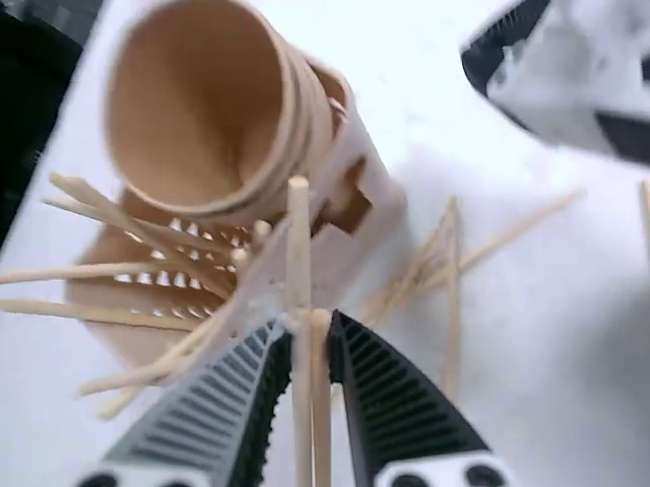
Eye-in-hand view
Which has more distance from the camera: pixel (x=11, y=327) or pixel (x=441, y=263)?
pixel (x=11, y=327)

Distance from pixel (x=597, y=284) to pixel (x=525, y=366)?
approximately 7 cm

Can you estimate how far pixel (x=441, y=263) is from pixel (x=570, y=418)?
approximately 12 cm

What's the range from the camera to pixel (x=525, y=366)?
approximately 29 cm

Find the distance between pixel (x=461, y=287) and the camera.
approximately 31 cm

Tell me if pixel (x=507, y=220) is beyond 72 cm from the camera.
nope

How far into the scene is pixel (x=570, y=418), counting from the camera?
approximately 28 cm

